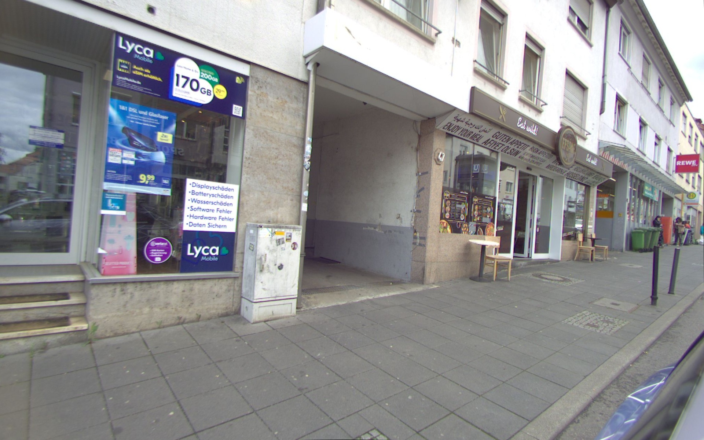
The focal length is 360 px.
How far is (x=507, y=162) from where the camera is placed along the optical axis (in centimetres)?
966

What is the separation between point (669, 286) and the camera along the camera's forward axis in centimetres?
783

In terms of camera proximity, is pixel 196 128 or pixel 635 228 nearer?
pixel 196 128

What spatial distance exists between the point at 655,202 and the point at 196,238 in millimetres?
23605

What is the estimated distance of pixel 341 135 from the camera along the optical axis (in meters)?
8.77

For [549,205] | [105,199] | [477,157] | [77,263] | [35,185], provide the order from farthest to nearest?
[549,205] → [477,157] → [35,185] → [77,263] → [105,199]

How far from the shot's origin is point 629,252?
1494 centimetres

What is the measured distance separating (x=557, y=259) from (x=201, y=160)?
9860 millimetres

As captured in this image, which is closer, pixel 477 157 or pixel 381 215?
pixel 381 215

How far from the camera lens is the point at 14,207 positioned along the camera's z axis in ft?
20.4

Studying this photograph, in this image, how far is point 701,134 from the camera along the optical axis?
28.7 m

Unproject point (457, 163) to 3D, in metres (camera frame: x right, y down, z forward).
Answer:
(2.99, -1.36, 9.85)

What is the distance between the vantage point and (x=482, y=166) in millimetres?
9275

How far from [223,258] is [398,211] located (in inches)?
155

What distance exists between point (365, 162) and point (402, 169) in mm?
1127

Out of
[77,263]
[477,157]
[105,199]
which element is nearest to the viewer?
[105,199]

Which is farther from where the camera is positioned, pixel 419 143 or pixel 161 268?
pixel 419 143

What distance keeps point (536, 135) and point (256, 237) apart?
22.8 ft

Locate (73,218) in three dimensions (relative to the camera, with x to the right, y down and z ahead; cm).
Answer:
(-316, 3, 420)

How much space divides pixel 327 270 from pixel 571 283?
195 inches

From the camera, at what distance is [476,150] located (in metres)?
8.93

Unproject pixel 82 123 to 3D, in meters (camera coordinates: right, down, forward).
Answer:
(-2.97, -1.00, 4.08)

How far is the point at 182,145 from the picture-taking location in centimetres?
794
